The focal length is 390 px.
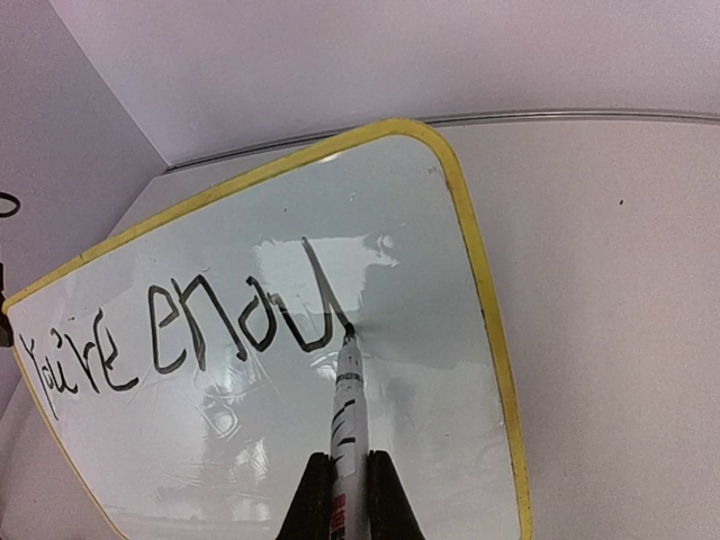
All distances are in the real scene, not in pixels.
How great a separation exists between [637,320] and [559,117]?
11.45 inches

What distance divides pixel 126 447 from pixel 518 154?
0.424m

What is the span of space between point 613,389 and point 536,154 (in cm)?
25.4

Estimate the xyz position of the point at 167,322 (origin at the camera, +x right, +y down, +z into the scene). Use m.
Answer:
(-0.082, 0.022, 0.158)

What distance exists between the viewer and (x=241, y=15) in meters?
0.449

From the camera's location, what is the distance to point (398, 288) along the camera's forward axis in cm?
13.2

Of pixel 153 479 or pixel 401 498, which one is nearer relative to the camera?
pixel 401 498

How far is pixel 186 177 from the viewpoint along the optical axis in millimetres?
654

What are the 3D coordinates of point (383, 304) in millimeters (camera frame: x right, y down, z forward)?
(11, 11, 134)

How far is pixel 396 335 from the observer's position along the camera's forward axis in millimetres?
136

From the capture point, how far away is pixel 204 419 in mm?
166

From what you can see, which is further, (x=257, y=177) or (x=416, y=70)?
(x=416, y=70)

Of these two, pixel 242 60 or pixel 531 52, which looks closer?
pixel 531 52

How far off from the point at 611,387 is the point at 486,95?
0.396m

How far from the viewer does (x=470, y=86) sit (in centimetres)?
45.0

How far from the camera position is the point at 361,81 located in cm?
49.8

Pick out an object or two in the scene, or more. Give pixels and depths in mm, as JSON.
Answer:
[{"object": "marker", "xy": [347, 398], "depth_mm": 107}]

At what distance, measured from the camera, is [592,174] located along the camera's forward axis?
31.4cm
